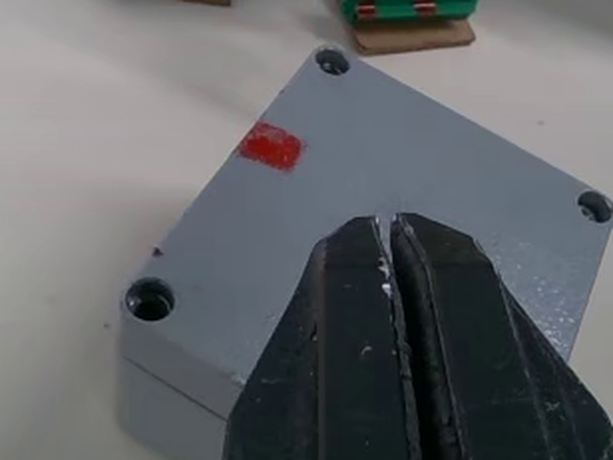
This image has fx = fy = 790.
1. Along the viewing direction, how far away is the gray lid at (450, 170), in cm?
roughly 15.2 cm
2. Along the viewing direction, how far away is the point at (253, 243), in cm?
roughly 13.5 cm
3. Along the viewing direction, how far away is the point at (570, 58), in cm?
roughly 25.3 cm
4. Along the viewing direction, how far away is the point at (502, 301), in cm?
roughly 7.2 cm
5. Along the viewing direction, how far away is the point at (317, 309), in cm?
roughly 7.2 cm
6. Along the viewing direction, how far away is the point at (426, 60), in cm?
roughly 23.3 cm
7. For this image, determine the depth of the point at (36, 301). [cm]
roughly 16.7 cm
